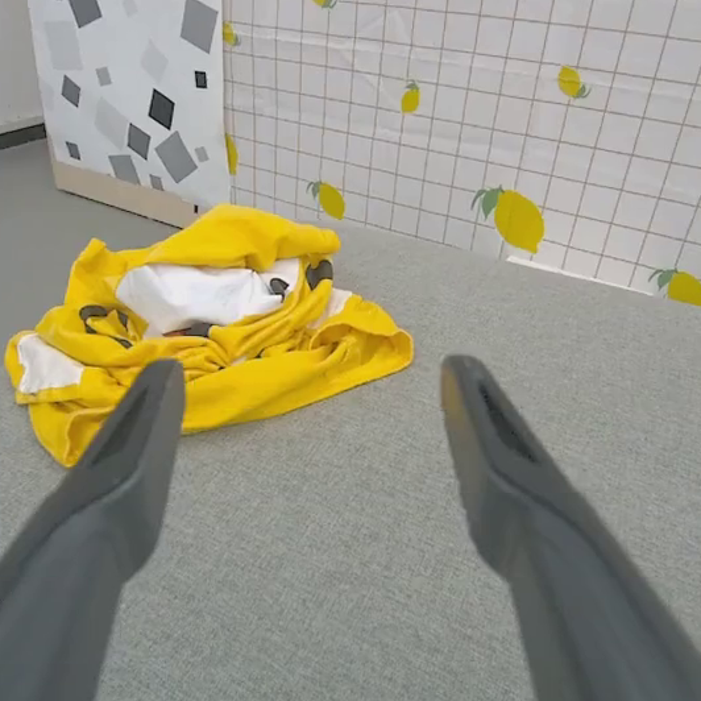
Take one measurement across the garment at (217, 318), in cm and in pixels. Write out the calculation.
Real size ≈ 19.6 cm
Endpoints: (9, 377), (334, 286)
Apparent size = √((334 - 9)² + (377 - 286)²) = 337 px
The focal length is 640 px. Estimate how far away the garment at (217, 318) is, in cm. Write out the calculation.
Depth = focal length · real size / apparent size = 640 · 19.6 / 337 = 37.2 cm
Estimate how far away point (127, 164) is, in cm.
137.1
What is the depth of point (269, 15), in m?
1.046
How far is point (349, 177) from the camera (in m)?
1.103
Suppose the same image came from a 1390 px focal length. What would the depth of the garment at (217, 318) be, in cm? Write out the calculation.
Depth = focal length · real size / apparent size = 1390 · 19.6 / 337 = 80.8 cm
